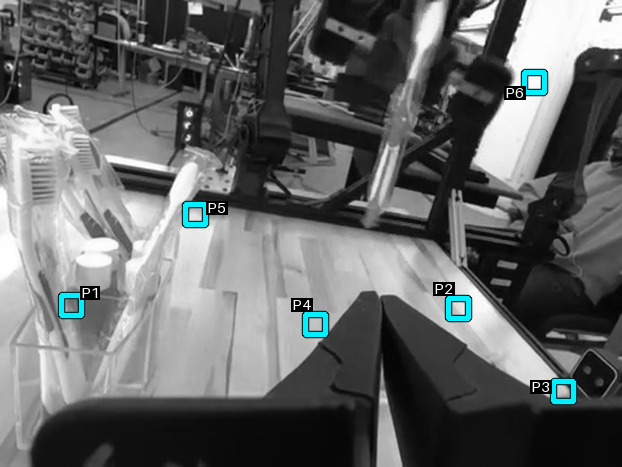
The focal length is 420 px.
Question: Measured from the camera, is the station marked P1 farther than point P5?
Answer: Nope.

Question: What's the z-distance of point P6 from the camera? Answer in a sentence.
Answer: The range from the camera to point P6 is 345.8 centimeters.

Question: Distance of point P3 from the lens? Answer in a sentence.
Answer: The range from the camera to point P3 is 43.7 centimeters.

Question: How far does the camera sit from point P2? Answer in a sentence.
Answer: In camera coordinates, point P2 has a depth of 57.4 centimeters.

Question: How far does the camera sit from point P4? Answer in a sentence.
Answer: The range from the camera to point P4 is 46.5 centimeters.

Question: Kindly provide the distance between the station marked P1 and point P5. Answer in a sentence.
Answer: The distance separating the station marked P1 and point P5 is roughly 39.9 centimeters.

